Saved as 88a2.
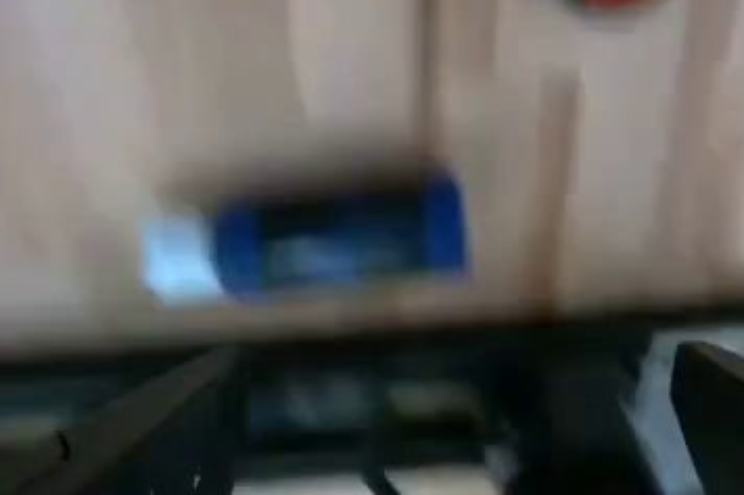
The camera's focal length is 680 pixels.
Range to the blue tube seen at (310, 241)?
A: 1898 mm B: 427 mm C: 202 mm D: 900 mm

C: 202 mm

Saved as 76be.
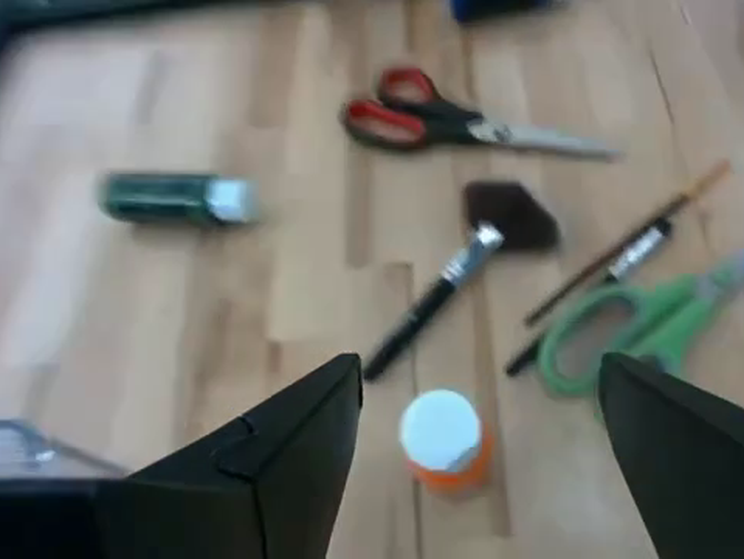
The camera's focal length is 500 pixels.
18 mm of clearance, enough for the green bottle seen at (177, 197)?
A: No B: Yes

A: No

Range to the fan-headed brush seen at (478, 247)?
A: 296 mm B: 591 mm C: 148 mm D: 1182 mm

A: 296 mm

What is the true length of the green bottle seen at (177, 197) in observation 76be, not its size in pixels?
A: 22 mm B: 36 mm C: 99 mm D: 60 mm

C: 99 mm

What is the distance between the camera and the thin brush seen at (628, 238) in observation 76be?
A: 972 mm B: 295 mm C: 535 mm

B: 295 mm

